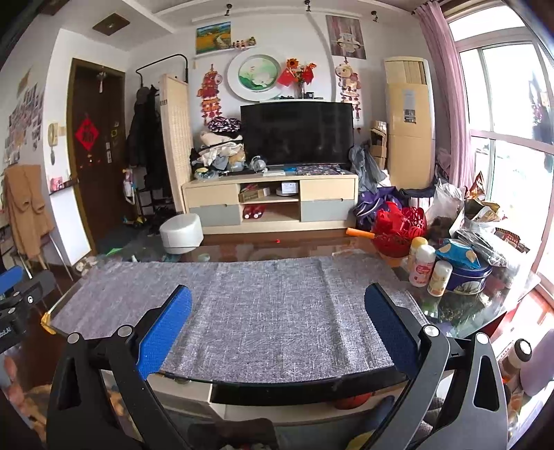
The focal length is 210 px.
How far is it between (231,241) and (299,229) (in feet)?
1.849

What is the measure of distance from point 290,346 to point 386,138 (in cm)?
199.3

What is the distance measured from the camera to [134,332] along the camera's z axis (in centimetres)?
6.4

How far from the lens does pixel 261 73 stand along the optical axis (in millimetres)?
1739

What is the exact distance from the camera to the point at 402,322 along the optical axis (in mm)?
70

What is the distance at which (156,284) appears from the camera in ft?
1.763

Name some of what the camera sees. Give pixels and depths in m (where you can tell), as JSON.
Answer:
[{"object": "blue tin", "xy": [467, 273]}, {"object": "red basket", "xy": [398, 225], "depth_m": 0.588}]

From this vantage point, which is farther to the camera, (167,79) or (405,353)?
(167,79)

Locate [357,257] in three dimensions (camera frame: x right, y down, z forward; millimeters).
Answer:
(249, 92, 619)

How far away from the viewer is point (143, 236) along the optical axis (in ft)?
6.028

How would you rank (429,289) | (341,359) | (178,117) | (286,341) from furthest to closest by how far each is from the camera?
(178,117), (429,289), (286,341), (341,359)

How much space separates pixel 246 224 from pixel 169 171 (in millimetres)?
793

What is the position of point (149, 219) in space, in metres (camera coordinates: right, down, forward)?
(-1.436, -0.088, 2.095)

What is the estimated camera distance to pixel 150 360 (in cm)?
6.3

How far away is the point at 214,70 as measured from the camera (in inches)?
67.21

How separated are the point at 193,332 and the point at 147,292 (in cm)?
22.5

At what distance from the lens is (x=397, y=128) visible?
1576 mm

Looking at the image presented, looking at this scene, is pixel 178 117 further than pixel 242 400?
Yes
